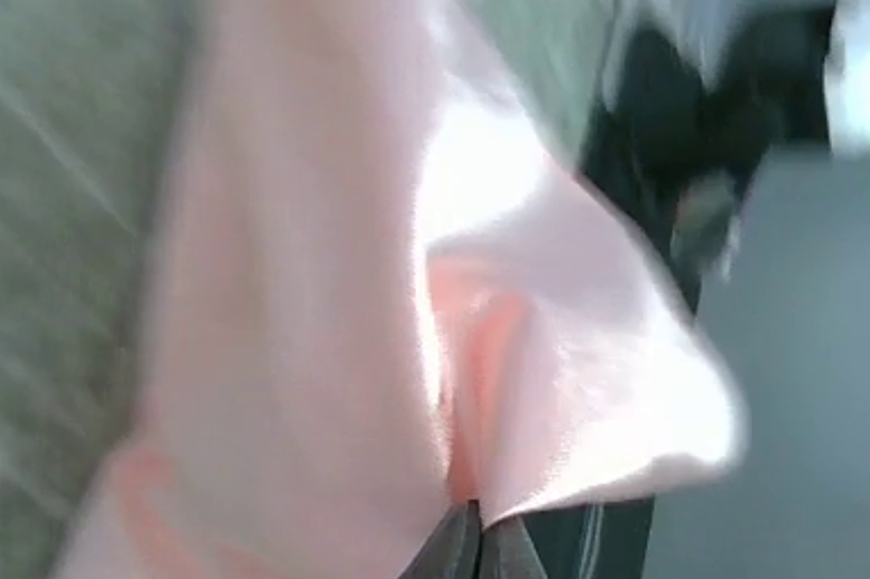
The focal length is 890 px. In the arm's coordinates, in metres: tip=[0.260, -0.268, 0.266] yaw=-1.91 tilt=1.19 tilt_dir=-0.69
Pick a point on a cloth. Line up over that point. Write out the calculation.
Cloth: pixel (405, 323)
Going straight down, the gripper lands at: (77, 554)
Error right in the image ≈ 0.007 m
Error up in the image ≈ 0.046 m
Image right, in the arm's axes = (cos(yaw), sin(yaw)) = (cos(-1.91), sin(-1.91)) = (-0.333, -0.943)
Image up, in the arm's axes = (-sin(yaw), cos(yaw)) = (0.943, -0.333)
Move = error right × image right + error up × image up = 0.007 × (-0.333, -0.943) + 0.046 × (0.943, -0.333) = (0.041, -0.022) m
Target = tip + move = (0.260, -0.268) + (0.041, -0.022) = (0.301, -0.290) m
Distance to move = √(0.041² + (-0.022)²) = 0.047 m
Lined up to begin with (within 0.02 m)? 0.047 ≥ 0.02, so no
